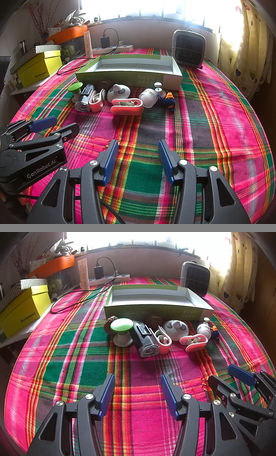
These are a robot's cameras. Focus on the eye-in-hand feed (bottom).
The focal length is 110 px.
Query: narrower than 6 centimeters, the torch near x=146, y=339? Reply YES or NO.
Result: YES
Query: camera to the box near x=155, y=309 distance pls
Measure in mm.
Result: about 182 millimeters
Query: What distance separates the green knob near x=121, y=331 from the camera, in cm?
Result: about 13.8 centimeters
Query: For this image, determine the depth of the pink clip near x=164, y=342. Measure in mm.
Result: about 148 millimeters
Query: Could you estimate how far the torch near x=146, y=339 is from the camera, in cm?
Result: about 14.0 centimeters
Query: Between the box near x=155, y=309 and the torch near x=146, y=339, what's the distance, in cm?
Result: about 7.5 centimeters
